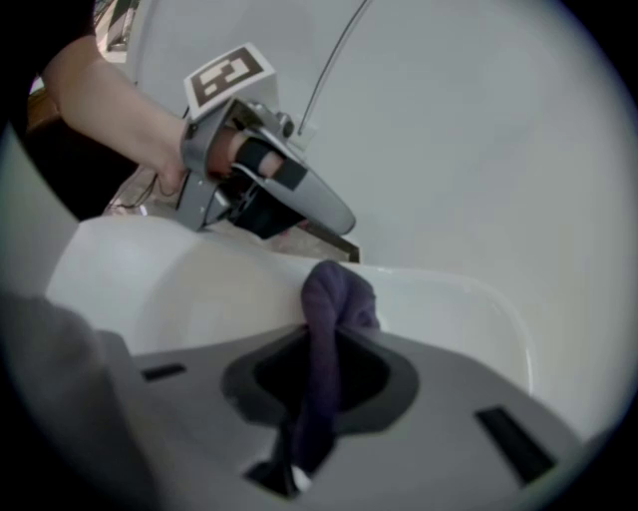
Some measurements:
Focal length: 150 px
1. What is the true 3D distance from pixel x=200, y=163 to pixel x=424, y=164? A rough figure will do.
Around 659 mm, point to point.
2. Out of pixel x=369, y=142 and pixel x=216, y=154, which one is the farther away?
My answer is pixel x=369, y=142.
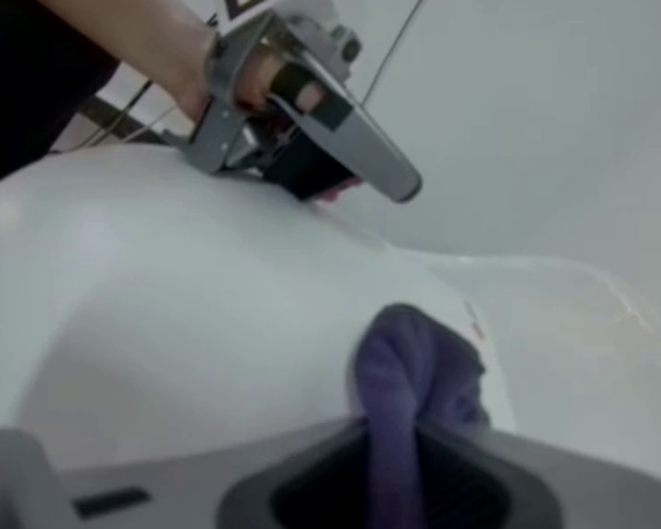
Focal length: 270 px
3. What is the true 3D distance from pixel x=432, y=260 to pixel x=332, y=122? A rough figure will do.
Around 234 mm, point to point.
4. Out of pixel x=616, y=127 and pixel x=483, y=348, which one is the farther away?
My answer is pixel x=616, y=127.
